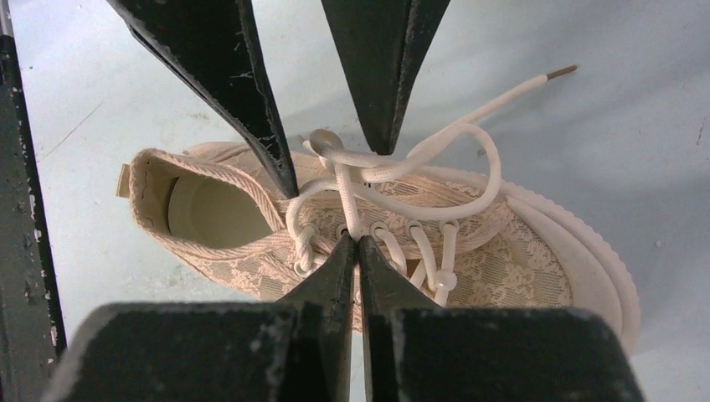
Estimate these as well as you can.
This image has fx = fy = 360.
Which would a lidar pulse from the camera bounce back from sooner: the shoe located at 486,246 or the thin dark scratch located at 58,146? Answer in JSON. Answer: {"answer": "the shoe"}
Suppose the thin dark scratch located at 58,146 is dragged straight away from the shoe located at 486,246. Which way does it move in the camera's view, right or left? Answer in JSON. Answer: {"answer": "left"}
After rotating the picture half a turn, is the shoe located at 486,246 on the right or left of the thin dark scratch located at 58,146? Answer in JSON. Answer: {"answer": "left"}
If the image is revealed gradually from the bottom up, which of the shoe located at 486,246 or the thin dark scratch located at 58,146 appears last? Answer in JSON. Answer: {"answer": "the thin dark scratch"}
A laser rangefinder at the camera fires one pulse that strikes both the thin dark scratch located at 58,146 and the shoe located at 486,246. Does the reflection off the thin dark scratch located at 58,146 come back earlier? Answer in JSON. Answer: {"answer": "no"}
